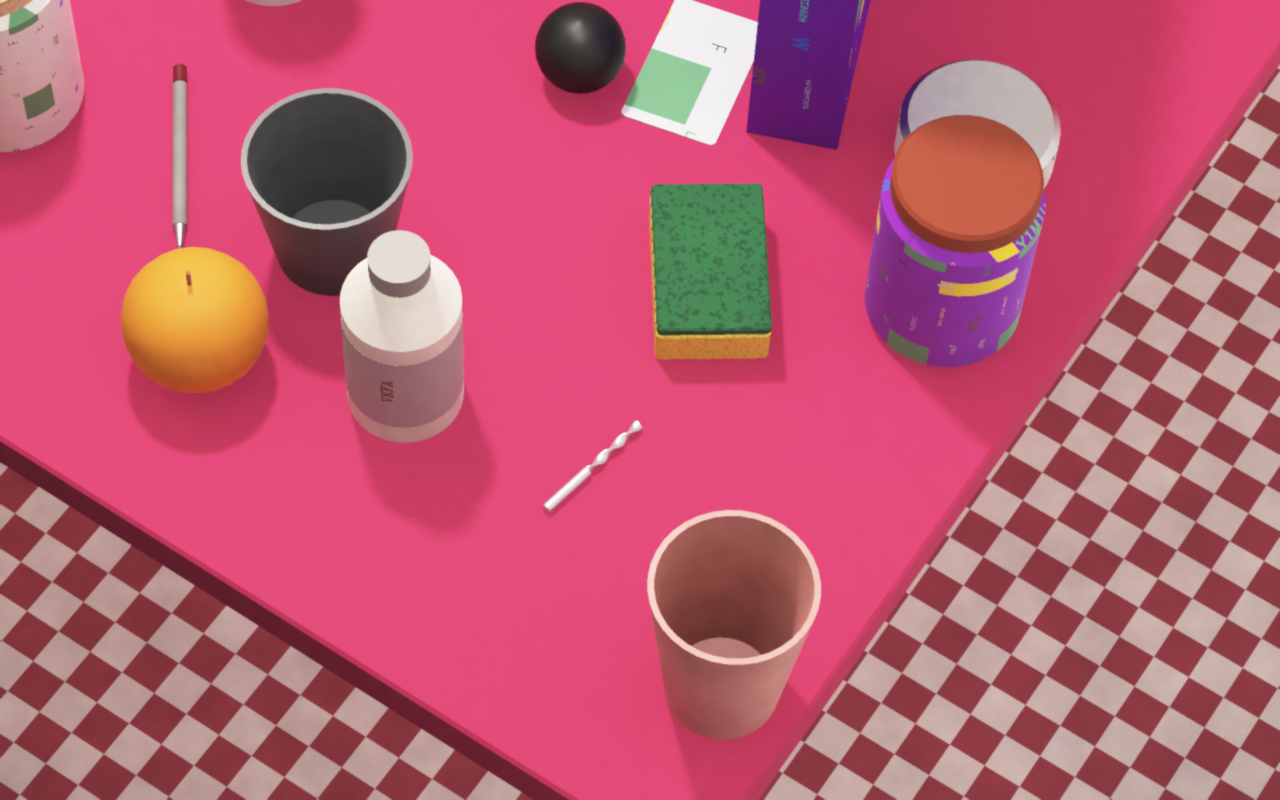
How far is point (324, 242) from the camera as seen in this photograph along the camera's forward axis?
169.9cm

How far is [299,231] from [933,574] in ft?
3.277

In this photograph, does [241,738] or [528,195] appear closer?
[528,195]

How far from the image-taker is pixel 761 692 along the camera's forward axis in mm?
1588

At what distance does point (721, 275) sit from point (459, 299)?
0.154 metres

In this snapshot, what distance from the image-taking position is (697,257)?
1.745 m

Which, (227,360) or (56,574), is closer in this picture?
(227,360)

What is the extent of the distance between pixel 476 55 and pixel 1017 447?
36.01 inches

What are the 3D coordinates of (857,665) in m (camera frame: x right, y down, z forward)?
(0.162, 0.198, 2.543)

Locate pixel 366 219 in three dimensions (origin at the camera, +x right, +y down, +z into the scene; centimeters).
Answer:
(-13.6, -8.9, 168.8)

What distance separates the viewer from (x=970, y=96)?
179.6 cm

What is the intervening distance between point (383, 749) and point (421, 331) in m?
0.906

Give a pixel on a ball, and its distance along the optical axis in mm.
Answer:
[580,47], 1793 mm

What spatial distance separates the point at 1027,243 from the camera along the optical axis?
5.481 ft

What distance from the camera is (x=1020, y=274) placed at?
169.4 cm

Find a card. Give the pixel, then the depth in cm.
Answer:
[693,71], 184.1 cm

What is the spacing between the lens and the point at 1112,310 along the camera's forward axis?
271.0cm

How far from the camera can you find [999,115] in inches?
70.50

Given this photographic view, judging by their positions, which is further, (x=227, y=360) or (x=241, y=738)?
(x=241, y=738)
